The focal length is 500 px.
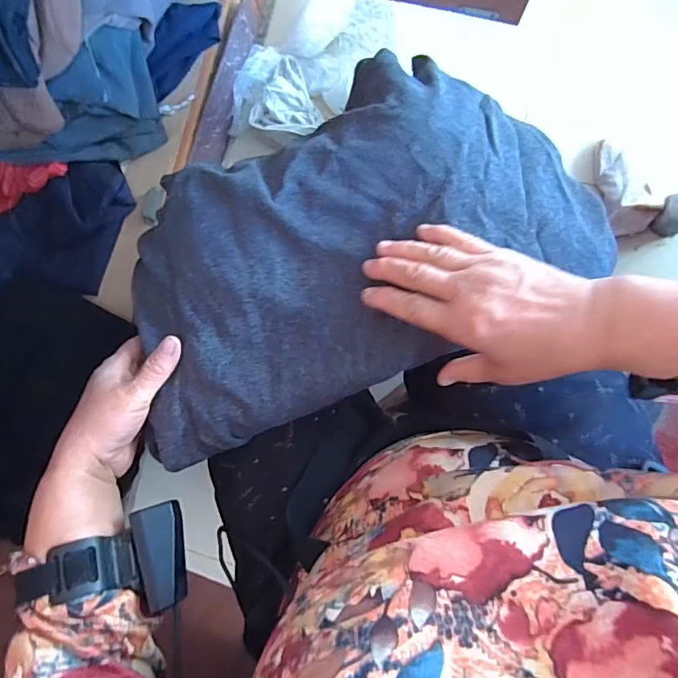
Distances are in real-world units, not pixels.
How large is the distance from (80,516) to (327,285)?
0.794 feet

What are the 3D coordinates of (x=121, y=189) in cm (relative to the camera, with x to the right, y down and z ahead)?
(-29.8, -20.6, 68.2)

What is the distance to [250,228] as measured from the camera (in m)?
0.40

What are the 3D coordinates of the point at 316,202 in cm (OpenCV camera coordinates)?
(-1.7, -10.8, 39.1)

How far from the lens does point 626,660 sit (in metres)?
0.19

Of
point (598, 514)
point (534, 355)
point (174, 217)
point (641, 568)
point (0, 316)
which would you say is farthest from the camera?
point (0, 316)

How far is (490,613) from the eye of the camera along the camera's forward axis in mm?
227

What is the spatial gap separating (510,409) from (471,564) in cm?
17.6

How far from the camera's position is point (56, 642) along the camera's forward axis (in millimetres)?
307

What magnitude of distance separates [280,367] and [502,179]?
0.728 ft

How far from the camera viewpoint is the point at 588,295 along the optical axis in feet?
0.97

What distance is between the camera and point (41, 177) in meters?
0.67

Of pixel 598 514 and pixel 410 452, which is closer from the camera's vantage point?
pixel 598 514

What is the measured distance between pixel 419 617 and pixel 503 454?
167 mm

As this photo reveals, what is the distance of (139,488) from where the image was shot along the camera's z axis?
0.89 m

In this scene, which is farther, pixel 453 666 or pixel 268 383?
pixel 268 383

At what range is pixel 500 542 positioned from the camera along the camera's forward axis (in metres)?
0.25

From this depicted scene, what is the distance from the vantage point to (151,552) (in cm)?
35.1

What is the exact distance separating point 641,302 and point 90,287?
0.68 meters

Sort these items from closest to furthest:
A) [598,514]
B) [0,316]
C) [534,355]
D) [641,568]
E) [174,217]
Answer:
[641,568] → [598,514] → [534,355] → [174,217] → [0,316]

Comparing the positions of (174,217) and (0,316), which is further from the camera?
(0,316)

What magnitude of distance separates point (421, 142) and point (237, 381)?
8.96 inches

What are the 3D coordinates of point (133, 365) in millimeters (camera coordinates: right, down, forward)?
(-170, 22, 410)
